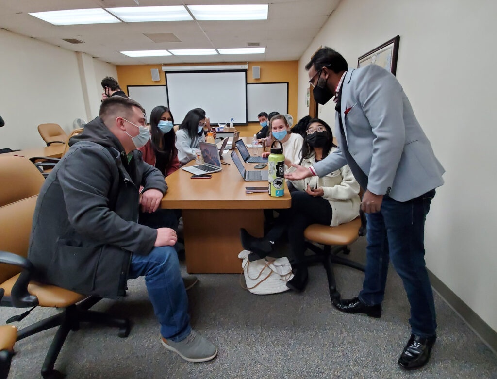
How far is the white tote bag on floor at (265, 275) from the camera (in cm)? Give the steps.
Edges: (241, 275), (293, 275)
Actual size ≈ 34.3 cm
Apparent size = 293 − 241 = 52 px
Focal length ≈ 260 px
Distance from the camera = focal length × actual size / apparent size = 260 × 34.3 / 52 = 171.5 cm
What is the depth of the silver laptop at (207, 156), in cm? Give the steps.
Edges: (182, 167), (221, 167)
Actual size ≈ 31.7 cm
Apparent size = 221 − 182 = 39 px
Distance from the camera = focal length × actual size / apparent size = 260 × 31.7 / 39 = 211.3 cm
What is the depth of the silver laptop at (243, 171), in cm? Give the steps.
Edges: (230, 157), (268, 179)
Actual size ≈ 29.3 cm
Apparent size = √((268 − 230)² + (179 − 157)²) = 44 px
Distance from the camera = focal length × actual size / apparent size = 260 × 29.3 / 44 = 173.1 cm
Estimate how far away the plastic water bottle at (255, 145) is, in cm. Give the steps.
Edges: (255, 134), (255, 154)
Actual size ≈ 24.2 cm
Apparent size = 154 − 134 = 20 px
Distance from the camera = focal length × actual size / apparent size = 260 × 24.2 / 20 = 314.6 cm
